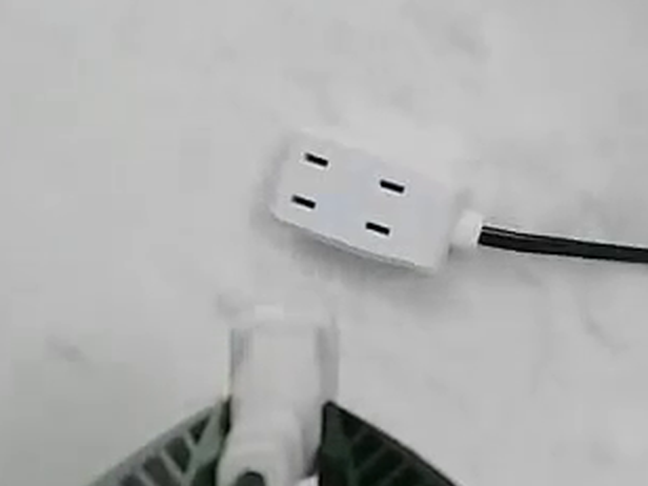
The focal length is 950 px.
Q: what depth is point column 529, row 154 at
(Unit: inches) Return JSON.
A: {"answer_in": 10.3}
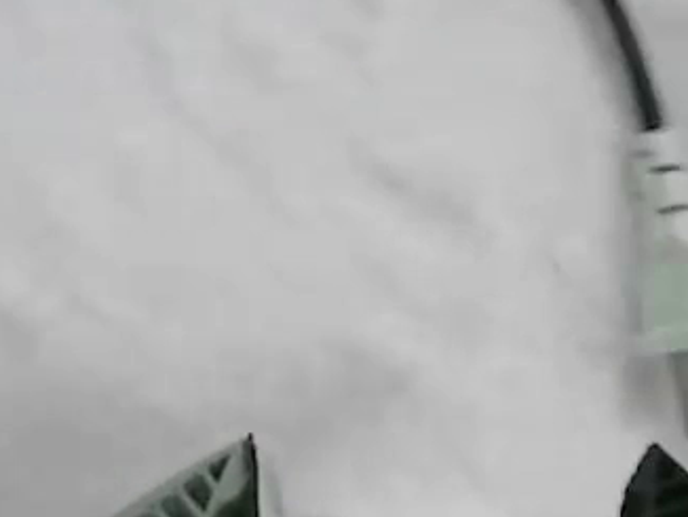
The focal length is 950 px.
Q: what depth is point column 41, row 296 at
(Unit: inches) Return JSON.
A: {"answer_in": 7.6}
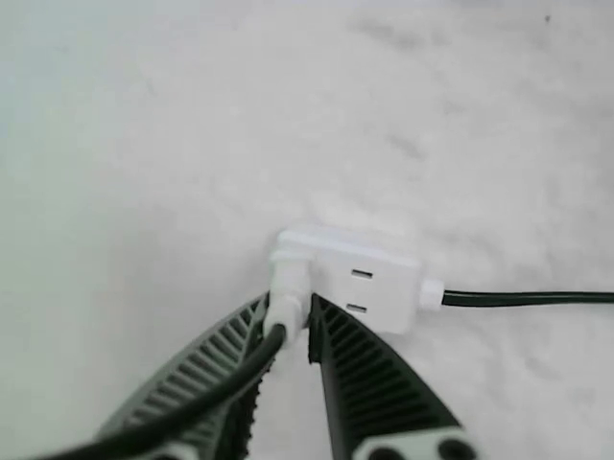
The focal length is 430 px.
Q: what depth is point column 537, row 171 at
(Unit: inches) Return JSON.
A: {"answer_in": 5.2}
